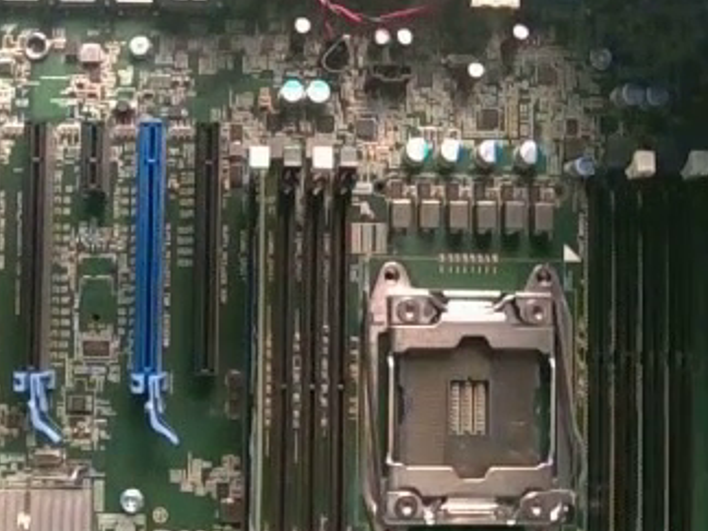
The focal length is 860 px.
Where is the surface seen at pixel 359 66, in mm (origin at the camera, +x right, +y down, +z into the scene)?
(1, -74, 325)

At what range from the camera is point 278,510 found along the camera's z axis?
0.305m

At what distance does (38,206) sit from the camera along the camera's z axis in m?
0.299

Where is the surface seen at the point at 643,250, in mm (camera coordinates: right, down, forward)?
(106, -5, 334)

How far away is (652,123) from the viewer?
0.340 m

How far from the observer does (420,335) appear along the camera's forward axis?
31.2 centimetres

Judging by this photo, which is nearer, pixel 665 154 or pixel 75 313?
pixel 75 313

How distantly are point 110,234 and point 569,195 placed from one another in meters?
0.170

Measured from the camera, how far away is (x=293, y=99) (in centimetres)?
31.2

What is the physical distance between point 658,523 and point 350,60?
203 millimetres

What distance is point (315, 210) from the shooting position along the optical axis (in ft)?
1.035

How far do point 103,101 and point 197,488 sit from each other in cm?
14.6

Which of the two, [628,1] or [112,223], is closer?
[112,223]

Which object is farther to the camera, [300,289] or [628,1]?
[628,1]

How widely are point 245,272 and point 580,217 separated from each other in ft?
0.412

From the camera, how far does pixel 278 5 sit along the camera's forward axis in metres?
0.322

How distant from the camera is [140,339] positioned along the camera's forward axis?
11.72 inches
